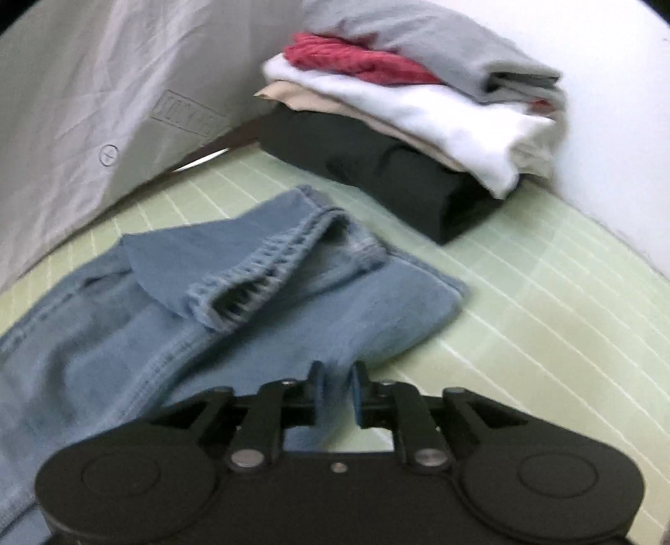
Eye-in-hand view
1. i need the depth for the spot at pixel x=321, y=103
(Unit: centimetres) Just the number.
28.6
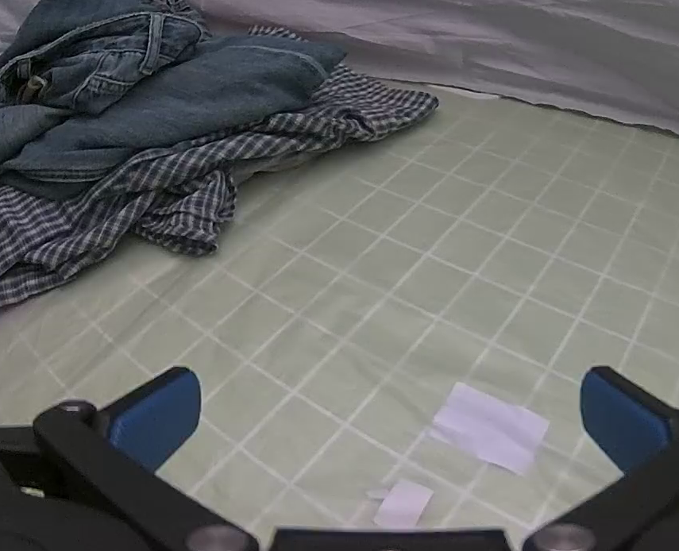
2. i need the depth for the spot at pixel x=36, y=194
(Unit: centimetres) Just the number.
44.0
